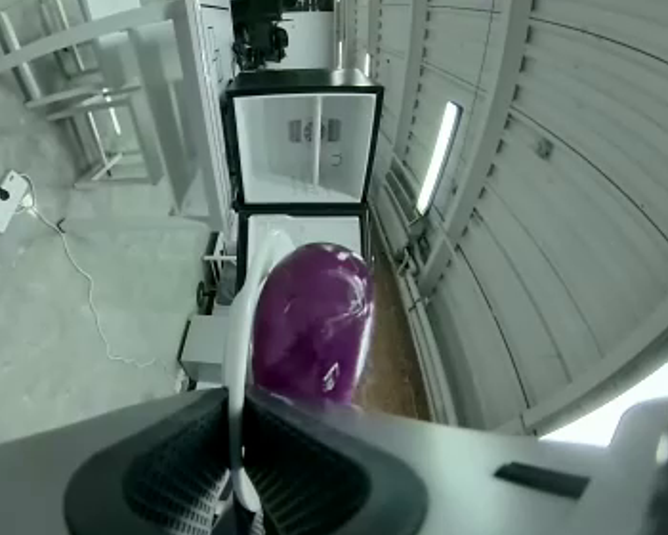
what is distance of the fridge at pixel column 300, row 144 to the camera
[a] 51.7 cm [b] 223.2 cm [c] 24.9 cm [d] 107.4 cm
[d]
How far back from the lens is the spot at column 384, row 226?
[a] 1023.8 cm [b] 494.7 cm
[b]
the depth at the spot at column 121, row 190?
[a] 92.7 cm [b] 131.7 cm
[b]
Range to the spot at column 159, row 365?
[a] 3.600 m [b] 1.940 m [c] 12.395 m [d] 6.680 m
[b]
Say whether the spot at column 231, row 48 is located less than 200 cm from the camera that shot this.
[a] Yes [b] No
[a]
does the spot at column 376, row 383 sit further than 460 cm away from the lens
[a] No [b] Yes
[a]
